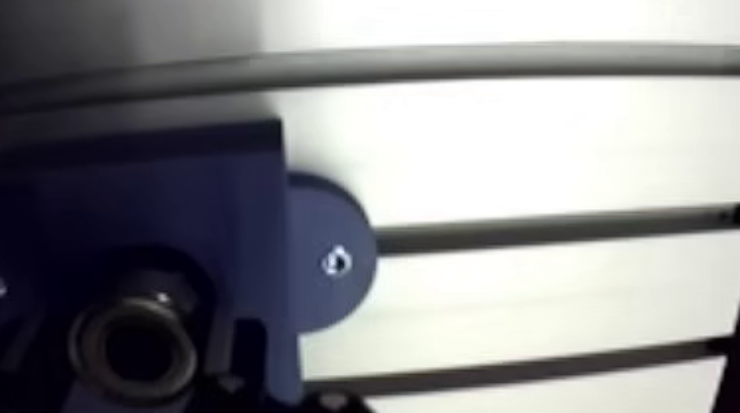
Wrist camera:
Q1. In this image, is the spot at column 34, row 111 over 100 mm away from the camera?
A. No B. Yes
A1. B

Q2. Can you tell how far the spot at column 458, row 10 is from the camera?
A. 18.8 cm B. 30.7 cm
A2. A

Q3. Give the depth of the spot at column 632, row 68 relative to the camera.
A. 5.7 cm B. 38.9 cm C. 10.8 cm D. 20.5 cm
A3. D

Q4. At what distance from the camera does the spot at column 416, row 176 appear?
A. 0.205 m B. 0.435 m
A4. A

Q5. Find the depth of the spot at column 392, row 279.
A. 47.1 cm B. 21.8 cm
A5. B

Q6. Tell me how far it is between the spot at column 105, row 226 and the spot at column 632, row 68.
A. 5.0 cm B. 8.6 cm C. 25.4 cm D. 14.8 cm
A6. D

